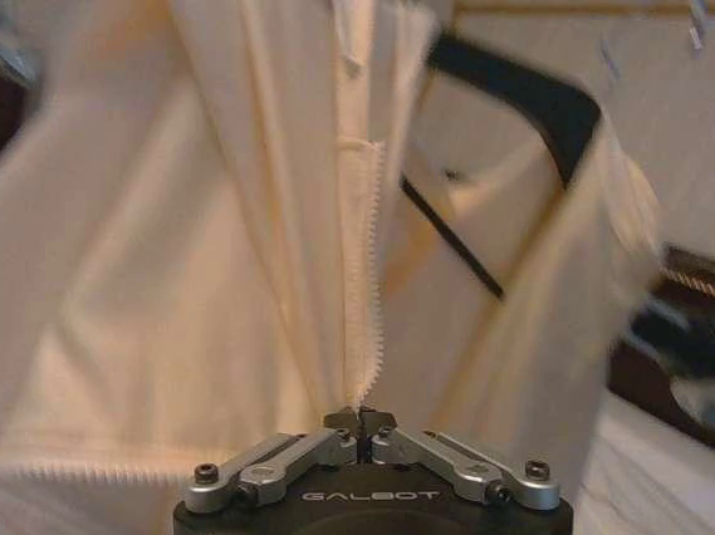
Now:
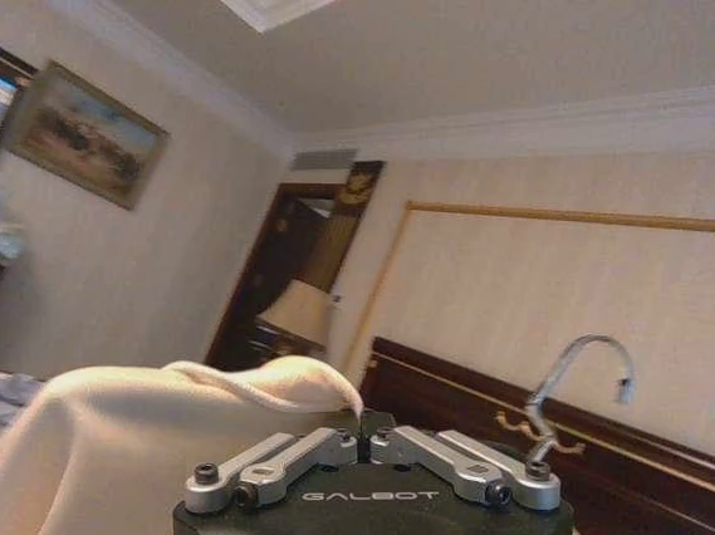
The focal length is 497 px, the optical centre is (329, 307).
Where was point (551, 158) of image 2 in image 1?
out of view
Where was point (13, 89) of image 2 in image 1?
out of view
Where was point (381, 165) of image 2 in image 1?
out of view
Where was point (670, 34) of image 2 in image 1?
out of view
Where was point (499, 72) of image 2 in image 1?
out of view
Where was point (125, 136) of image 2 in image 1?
out of view
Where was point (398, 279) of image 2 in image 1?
[441, 97]
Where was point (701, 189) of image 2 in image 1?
out of view
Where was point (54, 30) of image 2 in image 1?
out of view
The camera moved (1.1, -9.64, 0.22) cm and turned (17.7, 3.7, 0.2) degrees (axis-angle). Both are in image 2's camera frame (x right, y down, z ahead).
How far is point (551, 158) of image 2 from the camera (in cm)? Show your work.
In image 1: out of view, so can't triangulate
Estimated depth ≈ 234.3 cm
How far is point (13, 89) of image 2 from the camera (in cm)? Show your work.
In image 1: out of view, so can't triangulate
Estimated depth ≈ 289.5 cm
